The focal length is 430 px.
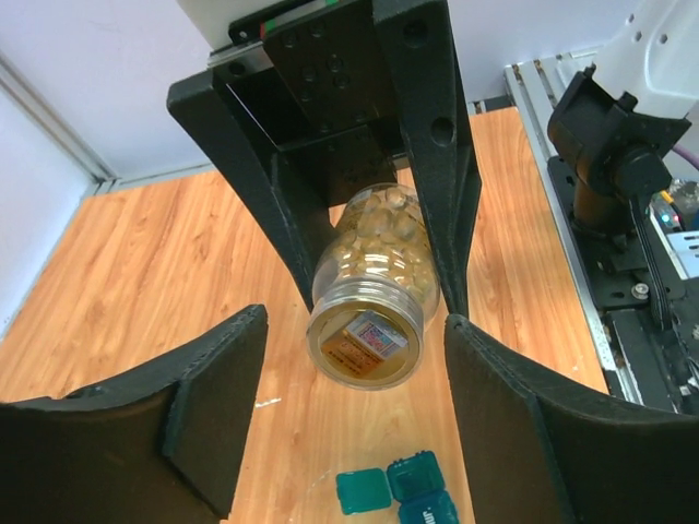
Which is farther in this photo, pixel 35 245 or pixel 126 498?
pixel 35 245

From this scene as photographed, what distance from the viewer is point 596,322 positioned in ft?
1.205

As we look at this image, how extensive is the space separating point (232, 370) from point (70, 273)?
0.634 m

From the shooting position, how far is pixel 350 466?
1.154 ft

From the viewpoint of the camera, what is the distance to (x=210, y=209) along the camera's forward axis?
24.15 inches

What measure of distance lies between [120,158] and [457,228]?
2.600 ft

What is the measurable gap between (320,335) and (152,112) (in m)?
0.706

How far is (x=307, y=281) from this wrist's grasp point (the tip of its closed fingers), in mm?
36

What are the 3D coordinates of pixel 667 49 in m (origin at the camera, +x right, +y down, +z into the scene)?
(0.197, -0.137, 0.267)

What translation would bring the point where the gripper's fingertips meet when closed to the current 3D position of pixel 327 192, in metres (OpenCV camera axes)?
(-0.014, -0.055, 0.061)

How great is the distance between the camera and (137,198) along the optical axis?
2.249 feet

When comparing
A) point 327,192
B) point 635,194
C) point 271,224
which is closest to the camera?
point 271,224

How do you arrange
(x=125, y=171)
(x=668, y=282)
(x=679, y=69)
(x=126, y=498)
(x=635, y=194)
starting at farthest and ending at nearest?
(x=125, y=171), (x=668, y=282), (x=635, y=194), (x=679, y=69), (x=126, y=498)

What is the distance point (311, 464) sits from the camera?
1.183 feet

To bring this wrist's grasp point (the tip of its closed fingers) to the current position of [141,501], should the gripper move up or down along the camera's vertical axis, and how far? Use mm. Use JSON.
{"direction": "down", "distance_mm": 21}

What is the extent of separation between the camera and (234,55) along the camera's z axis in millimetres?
151

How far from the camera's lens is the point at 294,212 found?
17.6 centimetres

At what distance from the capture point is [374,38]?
0.467ft

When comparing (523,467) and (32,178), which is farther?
(32,178)

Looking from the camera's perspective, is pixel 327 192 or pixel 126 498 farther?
pixel 327 192

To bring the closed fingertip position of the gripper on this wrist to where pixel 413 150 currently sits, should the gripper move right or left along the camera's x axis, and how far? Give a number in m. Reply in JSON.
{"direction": "right", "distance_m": 0.021}

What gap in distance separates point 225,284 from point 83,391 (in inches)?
17.89

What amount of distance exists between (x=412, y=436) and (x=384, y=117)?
0.889 ft

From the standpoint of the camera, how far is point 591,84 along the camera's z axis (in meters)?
0.318

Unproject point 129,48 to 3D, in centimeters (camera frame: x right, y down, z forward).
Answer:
(-33.1, -31.7, 61.5)

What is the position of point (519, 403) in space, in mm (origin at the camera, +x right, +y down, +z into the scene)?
(30, 25, 79)

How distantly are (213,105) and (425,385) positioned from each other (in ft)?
0.985
